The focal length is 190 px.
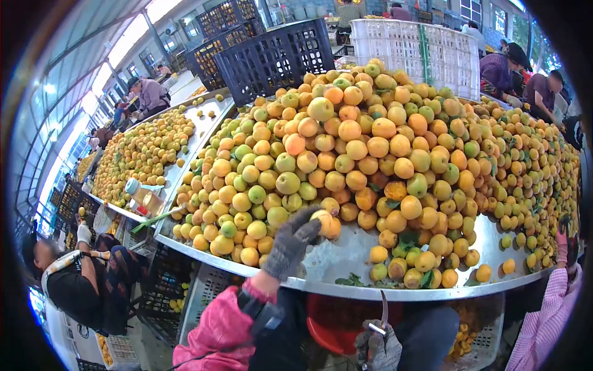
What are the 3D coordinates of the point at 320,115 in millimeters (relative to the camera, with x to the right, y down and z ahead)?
(39, -187, 407)

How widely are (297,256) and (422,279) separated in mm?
278

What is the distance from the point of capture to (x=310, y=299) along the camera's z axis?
573 mm

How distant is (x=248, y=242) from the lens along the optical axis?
462 millimetres

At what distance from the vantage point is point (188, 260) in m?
0.924

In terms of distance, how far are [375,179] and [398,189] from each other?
0.059 meters

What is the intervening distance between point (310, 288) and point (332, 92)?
1.443 ft

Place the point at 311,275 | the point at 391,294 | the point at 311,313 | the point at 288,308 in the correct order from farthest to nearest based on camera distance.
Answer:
the point at 311,313 > the point at 311,275 > the point at 288,308 > the point at 391,294

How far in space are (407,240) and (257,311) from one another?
372 millimetres

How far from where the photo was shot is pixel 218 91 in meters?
1.141

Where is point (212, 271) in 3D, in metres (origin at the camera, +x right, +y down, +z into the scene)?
(-0.386, 0.316, 0.702)

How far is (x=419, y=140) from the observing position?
1.240ft

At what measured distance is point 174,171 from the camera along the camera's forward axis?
79.1 centimetres

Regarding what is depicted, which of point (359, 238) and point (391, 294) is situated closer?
point (391, 294)

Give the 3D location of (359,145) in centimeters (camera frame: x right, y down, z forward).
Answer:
(12.1, -11.4, 39.0)

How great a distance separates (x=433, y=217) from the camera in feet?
1.117

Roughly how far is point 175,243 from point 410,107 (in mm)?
796

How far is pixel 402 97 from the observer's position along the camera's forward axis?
0.399 meters

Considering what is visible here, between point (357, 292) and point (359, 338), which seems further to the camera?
point (357, 292)

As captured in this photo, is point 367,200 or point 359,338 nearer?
point 359,338

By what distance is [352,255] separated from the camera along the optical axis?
438 millimetres

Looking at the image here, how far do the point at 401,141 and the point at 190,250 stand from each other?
2.027 ft

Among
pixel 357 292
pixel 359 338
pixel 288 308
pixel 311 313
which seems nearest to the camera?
pixel 359 338
